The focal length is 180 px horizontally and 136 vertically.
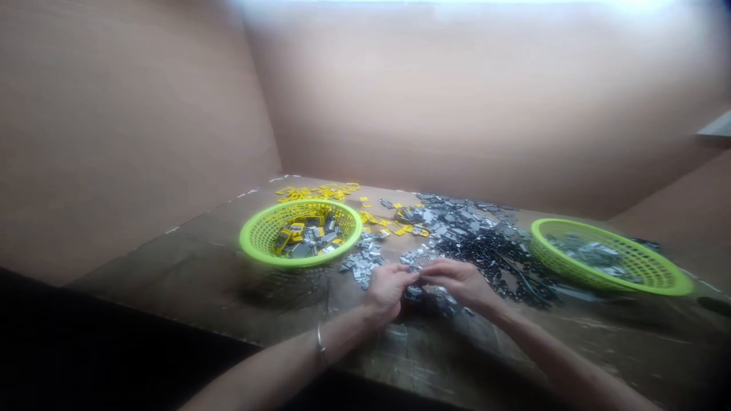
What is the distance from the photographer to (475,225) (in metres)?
0.486

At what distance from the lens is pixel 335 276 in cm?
33.9

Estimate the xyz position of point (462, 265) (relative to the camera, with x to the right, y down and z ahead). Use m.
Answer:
(0.133, 0.116, 0.255)

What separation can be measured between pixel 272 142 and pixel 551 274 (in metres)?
0.918

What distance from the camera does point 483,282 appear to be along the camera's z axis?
0.238 meters

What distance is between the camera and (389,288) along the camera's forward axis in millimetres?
235

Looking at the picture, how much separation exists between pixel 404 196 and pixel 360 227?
34.0 cm

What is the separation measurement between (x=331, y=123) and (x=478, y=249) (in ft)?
2.140

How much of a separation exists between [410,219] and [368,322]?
33.9cm

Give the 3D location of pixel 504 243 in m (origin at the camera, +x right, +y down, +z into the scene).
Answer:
(0.338, 0.132, 0.450)

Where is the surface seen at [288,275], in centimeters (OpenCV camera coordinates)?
(-15.2, 17.7, 33.6)

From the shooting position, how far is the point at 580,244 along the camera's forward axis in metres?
0.448

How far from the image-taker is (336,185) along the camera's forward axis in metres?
0.694

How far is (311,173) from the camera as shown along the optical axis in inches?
28.55

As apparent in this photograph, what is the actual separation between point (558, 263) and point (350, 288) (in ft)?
1.376

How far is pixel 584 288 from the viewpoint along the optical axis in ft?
1.217

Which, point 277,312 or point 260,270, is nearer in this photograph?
point 277,312

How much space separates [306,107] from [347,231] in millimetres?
543

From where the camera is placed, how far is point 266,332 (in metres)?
0.254
